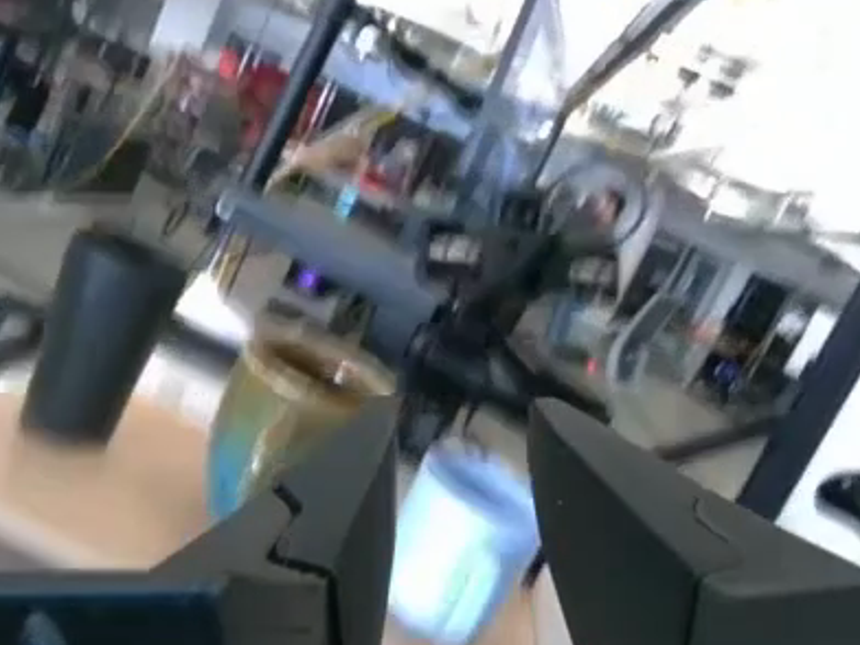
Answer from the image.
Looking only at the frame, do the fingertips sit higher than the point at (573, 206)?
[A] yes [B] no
[B]
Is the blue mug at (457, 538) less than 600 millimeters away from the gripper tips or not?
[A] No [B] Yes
[B]
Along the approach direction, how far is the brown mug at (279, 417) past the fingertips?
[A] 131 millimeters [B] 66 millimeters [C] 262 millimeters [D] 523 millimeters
[C]
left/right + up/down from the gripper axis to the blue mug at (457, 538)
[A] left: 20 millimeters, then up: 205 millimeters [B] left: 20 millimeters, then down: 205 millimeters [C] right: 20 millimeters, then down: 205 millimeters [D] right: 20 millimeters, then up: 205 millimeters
[C]
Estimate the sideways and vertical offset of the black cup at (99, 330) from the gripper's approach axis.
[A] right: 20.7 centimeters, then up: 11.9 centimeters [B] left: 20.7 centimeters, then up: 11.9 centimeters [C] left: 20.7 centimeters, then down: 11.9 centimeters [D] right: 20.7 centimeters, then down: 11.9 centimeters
[C]
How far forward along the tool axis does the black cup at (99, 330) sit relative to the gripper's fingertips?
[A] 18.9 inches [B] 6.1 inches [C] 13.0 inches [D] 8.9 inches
[C]
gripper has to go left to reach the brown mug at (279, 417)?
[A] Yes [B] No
[A]
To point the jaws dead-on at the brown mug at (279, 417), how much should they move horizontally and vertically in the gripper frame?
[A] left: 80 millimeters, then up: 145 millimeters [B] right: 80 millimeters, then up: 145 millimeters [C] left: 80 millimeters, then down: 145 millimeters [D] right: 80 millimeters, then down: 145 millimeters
[C]
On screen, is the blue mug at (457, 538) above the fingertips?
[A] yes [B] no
[B]
